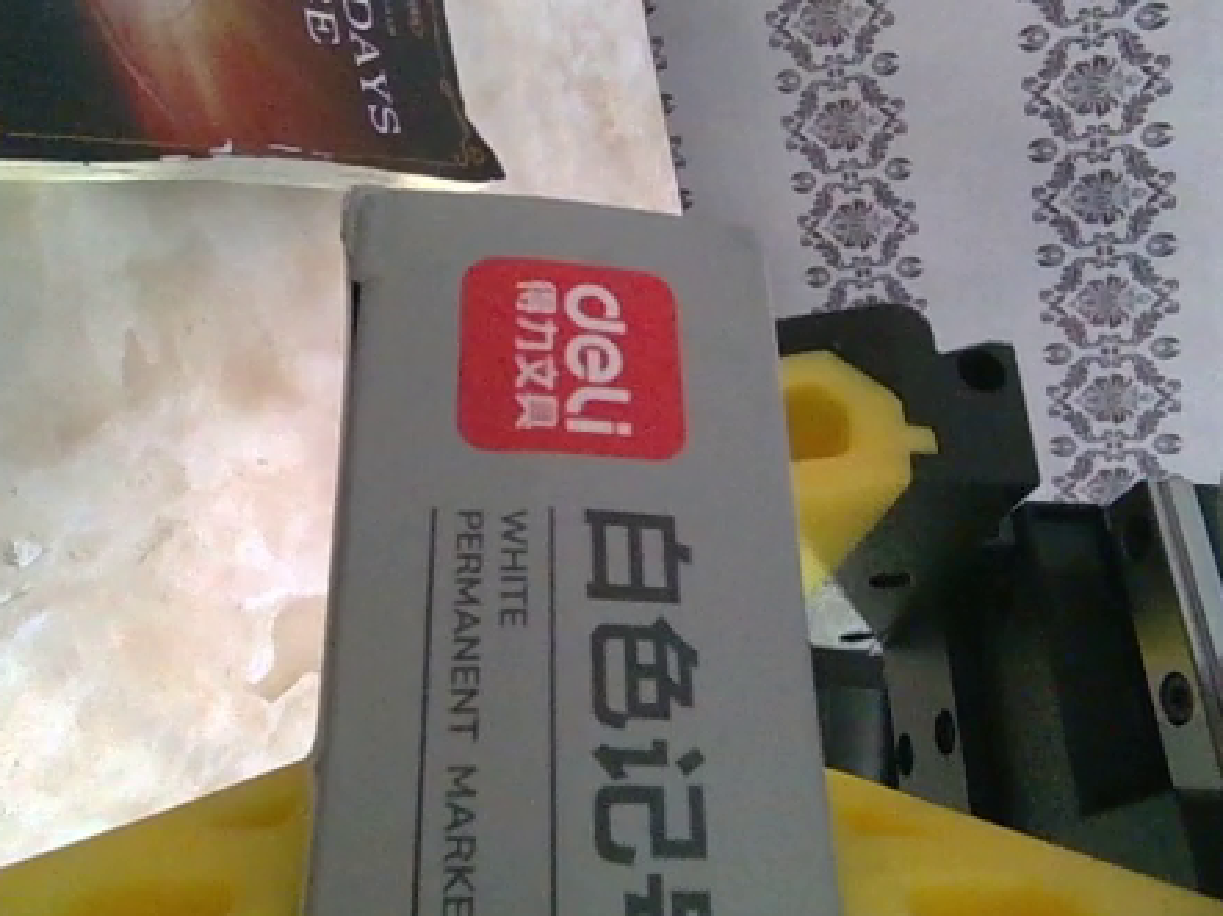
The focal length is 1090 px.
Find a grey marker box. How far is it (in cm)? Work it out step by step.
Pixel: (565, 662)
Opposite edges: (327, 632), (803, 632)
Apparent size = 803 - 327 = 476 px
Real size: about 3.1 cm
Distance = focal length * real size / apparent size = 1090 * 3.1 / 476 = 7.1 cm
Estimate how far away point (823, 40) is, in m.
0.613
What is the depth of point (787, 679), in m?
0.070
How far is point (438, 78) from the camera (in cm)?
36.8
